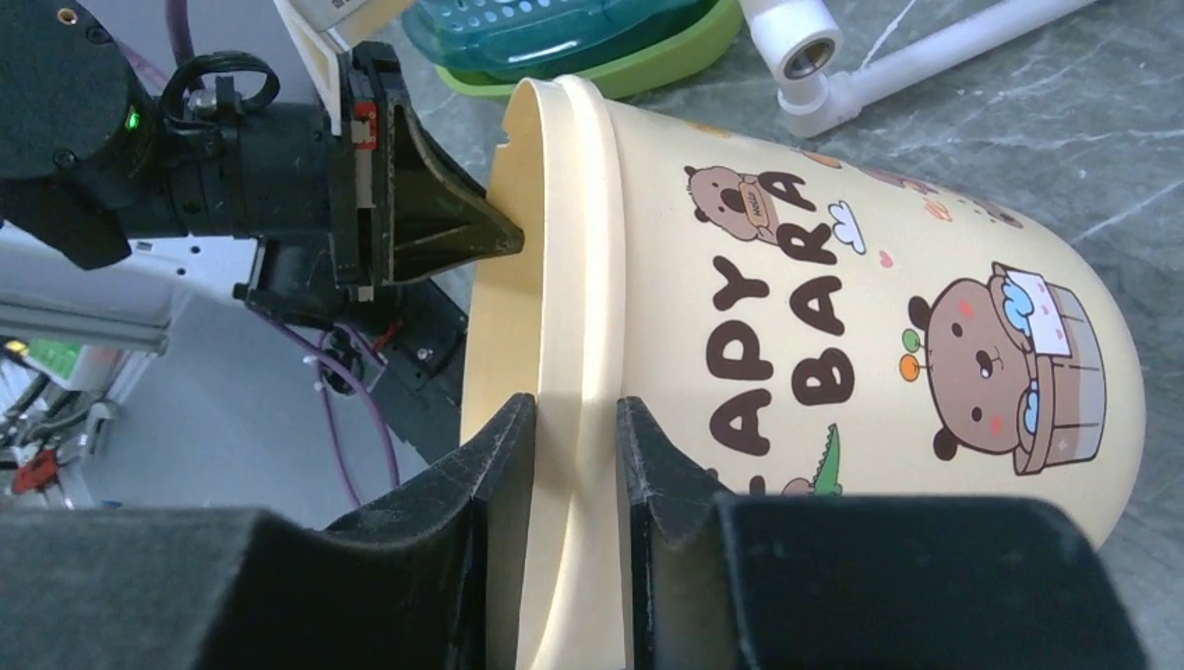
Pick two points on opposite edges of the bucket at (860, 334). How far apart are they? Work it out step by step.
Real size ≈ 29.5 cm
Edge pixels: (463, 400), (1074, 252)
Size in the image = √((1074 − 463)² + (400 − 252)²) = 629 px
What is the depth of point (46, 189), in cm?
18.2
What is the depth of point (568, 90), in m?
0.18
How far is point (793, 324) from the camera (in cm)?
16.3
